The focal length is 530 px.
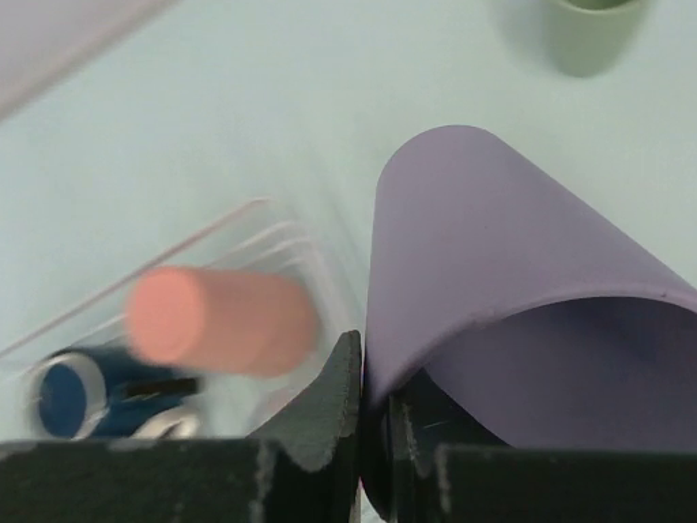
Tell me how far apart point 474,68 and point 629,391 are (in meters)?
0.365

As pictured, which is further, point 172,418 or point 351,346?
point 172,418

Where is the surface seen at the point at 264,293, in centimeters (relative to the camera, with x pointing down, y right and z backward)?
(2.4, -6.1, -39.5)

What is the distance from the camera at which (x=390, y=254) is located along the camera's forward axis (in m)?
0.142

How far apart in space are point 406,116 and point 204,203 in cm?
20.2

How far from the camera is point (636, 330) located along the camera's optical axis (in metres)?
0.142

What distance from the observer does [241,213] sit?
1.620ft

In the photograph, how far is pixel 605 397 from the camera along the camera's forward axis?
0.144 meters

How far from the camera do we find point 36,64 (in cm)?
60.8

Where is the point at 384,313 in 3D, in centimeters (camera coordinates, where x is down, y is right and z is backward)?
(1.2, 0.8, -12.0)

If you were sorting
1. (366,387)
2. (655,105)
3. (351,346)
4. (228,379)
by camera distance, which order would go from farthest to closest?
(228,379) > (655,105) > (351,346) > (366,387)

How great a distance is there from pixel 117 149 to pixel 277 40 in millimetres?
194

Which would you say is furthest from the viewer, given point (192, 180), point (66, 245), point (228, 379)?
point (66, 245)

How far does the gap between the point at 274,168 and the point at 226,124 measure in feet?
0.229

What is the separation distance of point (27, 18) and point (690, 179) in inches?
24.61

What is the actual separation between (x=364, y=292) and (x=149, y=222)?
228 mm

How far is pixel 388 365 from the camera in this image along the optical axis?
0.103m

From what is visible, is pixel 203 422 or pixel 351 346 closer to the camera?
pixel 351 346

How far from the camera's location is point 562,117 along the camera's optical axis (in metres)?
0.415

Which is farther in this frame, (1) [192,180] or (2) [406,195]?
(1) [192,180]

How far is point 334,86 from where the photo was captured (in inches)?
19.08

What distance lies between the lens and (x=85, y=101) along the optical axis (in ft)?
1.900

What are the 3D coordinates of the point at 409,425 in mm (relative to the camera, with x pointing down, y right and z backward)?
(26, 10, -84)
